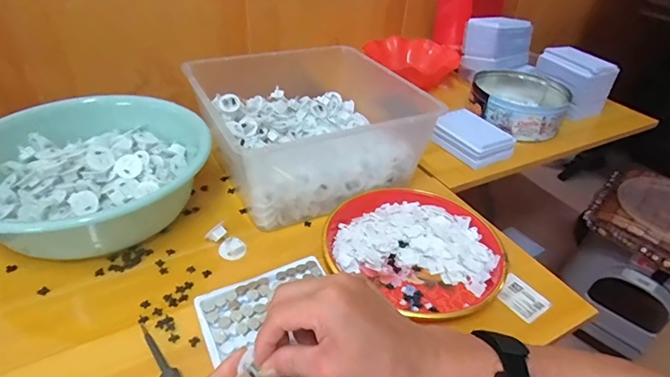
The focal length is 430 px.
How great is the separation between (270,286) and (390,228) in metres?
0.198

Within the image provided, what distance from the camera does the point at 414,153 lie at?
2.045 feet

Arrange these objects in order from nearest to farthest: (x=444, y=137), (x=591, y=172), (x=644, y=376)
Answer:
(x=644, y=376) → (x=444, y=137) → (x=591, y=172)

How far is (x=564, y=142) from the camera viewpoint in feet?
2.708

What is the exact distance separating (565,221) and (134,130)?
1431 millimetres

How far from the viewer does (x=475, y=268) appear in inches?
20.44

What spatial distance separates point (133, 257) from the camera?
0.510m

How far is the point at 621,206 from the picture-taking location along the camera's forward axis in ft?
2.811

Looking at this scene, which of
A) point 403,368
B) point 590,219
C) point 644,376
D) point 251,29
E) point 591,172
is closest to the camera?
point 403,368

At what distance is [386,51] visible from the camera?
3.337 feet

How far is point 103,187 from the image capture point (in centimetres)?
54.5

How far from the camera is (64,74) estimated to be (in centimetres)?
85.0

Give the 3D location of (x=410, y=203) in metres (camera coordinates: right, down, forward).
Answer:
(0.107, 0.021, 0.606)

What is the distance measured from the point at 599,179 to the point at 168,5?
1.628 meters

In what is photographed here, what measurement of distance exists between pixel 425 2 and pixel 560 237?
37.22 inches

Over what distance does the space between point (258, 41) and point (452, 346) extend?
89.3cm

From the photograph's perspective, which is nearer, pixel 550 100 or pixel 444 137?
pixel 444 137

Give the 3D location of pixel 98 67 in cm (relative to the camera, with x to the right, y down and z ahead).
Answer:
(-49.5, -25.2, 89.0)

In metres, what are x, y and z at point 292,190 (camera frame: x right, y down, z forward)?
(-0.055, 0.003, 0.549)

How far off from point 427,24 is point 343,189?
85.1 cm

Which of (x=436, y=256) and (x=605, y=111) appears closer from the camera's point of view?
(x=436, y=256)

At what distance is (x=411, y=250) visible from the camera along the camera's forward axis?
539 mm
